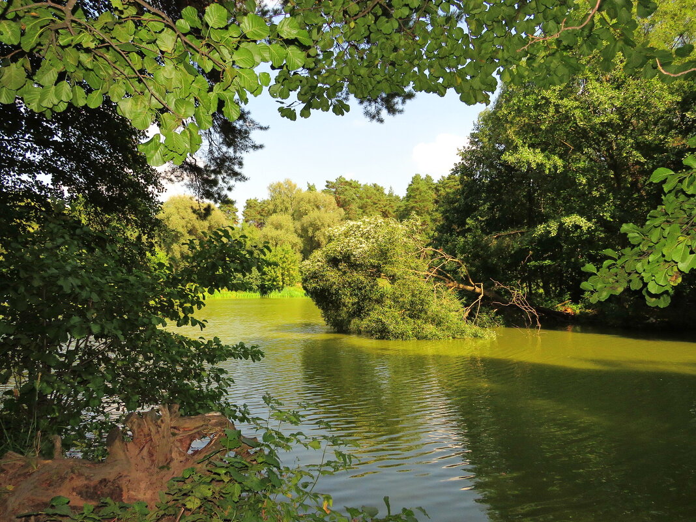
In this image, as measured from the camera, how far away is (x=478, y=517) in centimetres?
484

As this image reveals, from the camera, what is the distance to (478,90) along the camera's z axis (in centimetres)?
352

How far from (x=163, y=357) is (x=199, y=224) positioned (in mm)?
42652

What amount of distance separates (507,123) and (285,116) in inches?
845

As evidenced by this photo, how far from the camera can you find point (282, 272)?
157 feet

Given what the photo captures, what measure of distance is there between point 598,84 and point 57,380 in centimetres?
1957

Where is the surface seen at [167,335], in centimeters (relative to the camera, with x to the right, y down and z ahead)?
(-159, 66, 464)

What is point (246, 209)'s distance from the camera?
7831 centimetres

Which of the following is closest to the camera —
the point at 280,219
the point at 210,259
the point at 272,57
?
the point at 272,57

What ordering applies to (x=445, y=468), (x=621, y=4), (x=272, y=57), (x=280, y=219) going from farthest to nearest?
(x=280, y=219) > (x=445, y=468) > (x=621, y=4) > (x=272, y=57)

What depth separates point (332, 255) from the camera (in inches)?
808

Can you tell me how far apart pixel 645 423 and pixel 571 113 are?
1383 centimetres

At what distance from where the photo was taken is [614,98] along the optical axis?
18141 millimetres

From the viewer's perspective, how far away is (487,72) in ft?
10.9

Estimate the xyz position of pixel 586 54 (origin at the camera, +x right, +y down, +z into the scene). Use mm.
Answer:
(1227, -1061, 2691)

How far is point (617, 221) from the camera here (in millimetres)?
19547

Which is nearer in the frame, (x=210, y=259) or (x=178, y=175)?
(x=210, y=259)

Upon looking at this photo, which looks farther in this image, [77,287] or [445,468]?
[445,468]

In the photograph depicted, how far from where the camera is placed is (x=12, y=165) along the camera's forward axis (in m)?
7.16

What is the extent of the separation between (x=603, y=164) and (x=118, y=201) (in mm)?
17360

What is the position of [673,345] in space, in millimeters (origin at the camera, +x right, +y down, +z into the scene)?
(9917, 2581, 15961)

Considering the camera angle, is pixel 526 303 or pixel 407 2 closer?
pixel 407 2

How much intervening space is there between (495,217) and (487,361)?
13.9m
